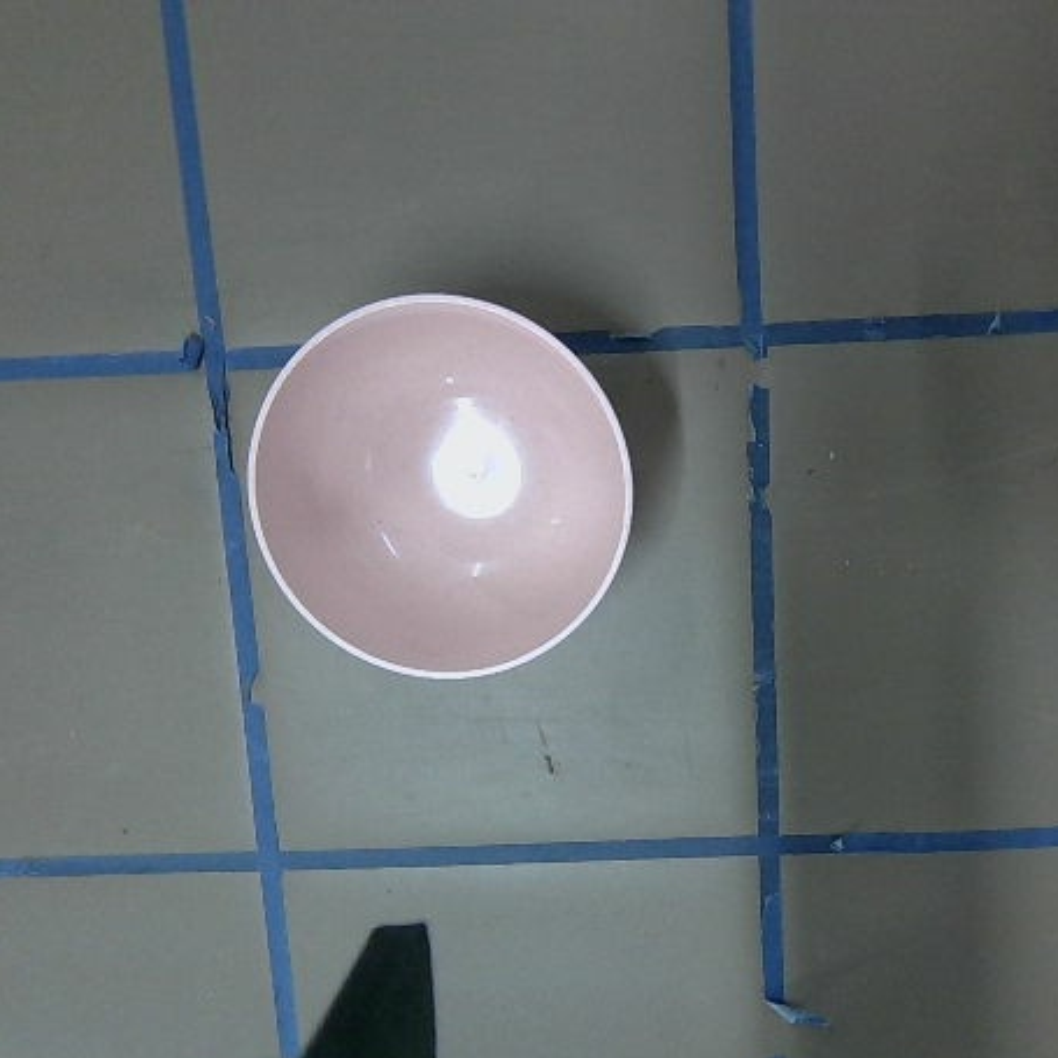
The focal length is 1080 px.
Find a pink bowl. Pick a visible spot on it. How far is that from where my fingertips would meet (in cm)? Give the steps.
Where the fingertips would meet: at (752, 947), depth ≈ 16.0 cm
Pink bowl: at (442, 487), depth ≈ 47.9 cm
Ahead = object depth - fingertip depth = 47.9 - 16.0 = 31.9 cm
Right of the fingertips ≈ -11.4 cm
Down from the fingertips ≈ -8.9 cm
Straight-line distance = sqrt(ahead^2 + right^2 + down^2) = sqrt(31.9^2 + (-11.4)^2 + (-8.9)^2) = 35.0 cm
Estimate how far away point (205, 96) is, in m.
0.459
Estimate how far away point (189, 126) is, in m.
0.461
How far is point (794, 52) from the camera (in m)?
0.450
